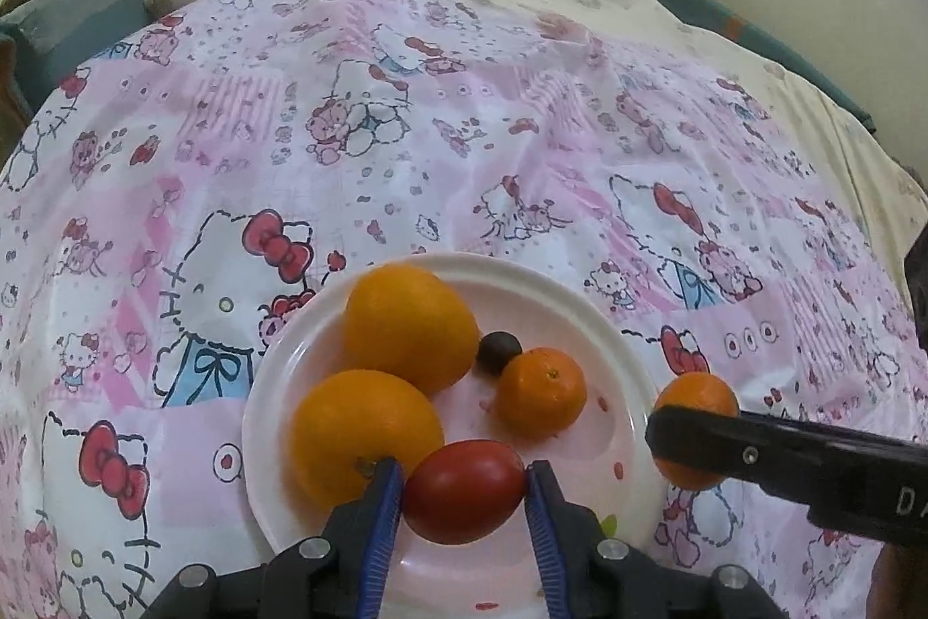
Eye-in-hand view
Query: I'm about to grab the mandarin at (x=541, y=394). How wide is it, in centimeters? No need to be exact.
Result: About 4 centimeters.
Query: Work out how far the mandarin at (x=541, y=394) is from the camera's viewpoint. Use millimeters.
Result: About 186 millimeters.
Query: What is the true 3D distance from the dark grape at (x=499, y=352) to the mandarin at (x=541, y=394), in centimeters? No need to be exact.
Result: About 4 centimeters.
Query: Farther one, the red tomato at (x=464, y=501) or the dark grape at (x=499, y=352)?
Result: The dark grape.
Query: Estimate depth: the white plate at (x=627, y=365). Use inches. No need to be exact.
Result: About 8 inches.
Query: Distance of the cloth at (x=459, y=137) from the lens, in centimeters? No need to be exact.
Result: About 31 centimeters.
